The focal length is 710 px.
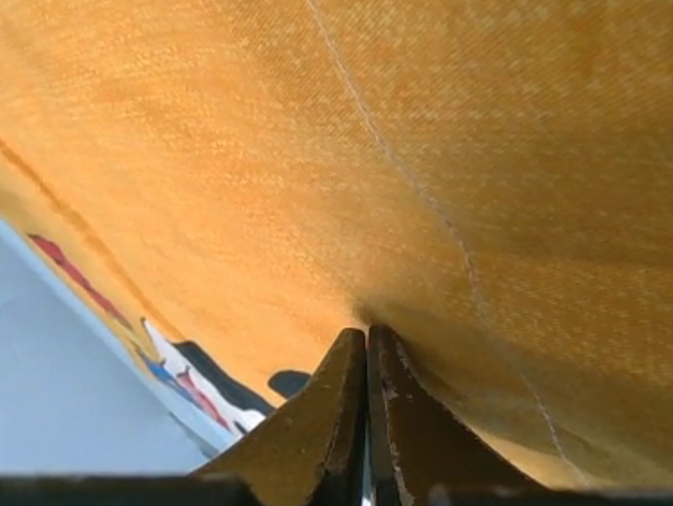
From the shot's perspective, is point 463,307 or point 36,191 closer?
point 463,307

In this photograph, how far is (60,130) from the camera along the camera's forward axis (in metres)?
0.218

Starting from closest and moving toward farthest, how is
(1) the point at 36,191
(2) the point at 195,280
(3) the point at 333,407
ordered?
1. (3) the point at 333,407
2. (2) the point at 195,280
3. (1) the point at 36,191

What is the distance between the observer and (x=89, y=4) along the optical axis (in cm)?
13.1

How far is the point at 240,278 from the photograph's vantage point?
0.192 m

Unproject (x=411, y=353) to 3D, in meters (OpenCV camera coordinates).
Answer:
(0.015, 0.020, 0.140)

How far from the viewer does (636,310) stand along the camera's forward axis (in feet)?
0.257

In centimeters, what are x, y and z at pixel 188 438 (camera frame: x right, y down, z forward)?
(-21.1, 26.5, 102.9)

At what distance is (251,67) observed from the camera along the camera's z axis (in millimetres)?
103

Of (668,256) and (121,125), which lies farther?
(121,125)

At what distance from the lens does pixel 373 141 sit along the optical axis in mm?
94

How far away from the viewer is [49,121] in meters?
0.221

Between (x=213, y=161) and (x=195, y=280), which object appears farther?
(x=195, y=280)

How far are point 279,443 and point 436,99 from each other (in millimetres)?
45

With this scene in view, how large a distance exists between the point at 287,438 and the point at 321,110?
44 mm

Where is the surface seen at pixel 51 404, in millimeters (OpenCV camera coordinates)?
(-357, 189, 910)

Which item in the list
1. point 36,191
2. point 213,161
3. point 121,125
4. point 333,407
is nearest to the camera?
point 333,407

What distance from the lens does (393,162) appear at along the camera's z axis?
0.308ft

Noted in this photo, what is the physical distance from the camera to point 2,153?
1.102ft

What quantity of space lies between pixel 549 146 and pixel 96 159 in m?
0.170

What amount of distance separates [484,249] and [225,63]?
0.049 m

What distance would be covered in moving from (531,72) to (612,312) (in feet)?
0.108

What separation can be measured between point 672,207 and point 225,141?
8.6 cm
